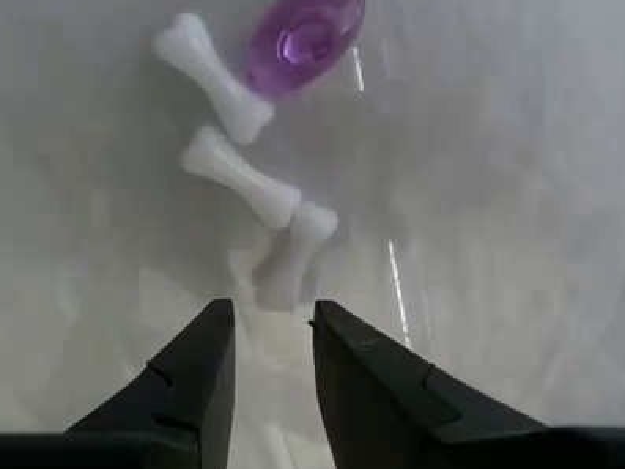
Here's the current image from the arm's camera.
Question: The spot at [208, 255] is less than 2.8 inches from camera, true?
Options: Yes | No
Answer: No

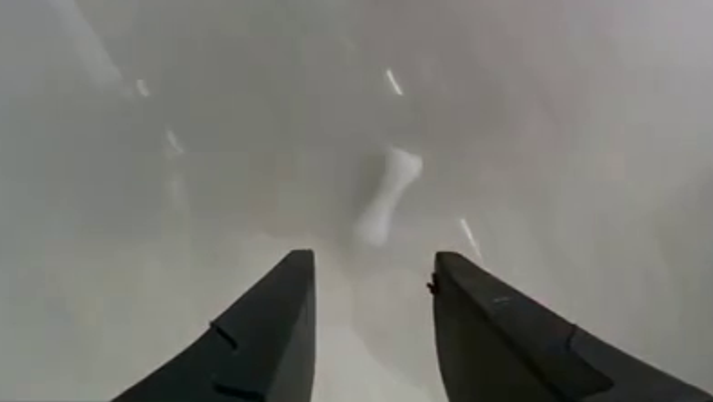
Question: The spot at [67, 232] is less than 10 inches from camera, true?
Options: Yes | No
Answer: Yes

